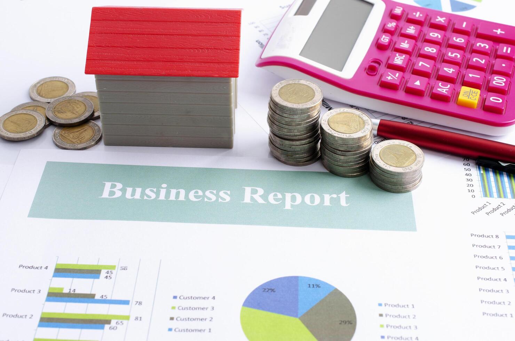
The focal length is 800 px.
The real width of the toy house @ (x=166, y=74) is roughly 7 cm.
Tip to tip, the red house roof @ (x=164, y=42) measures about 7 cm.
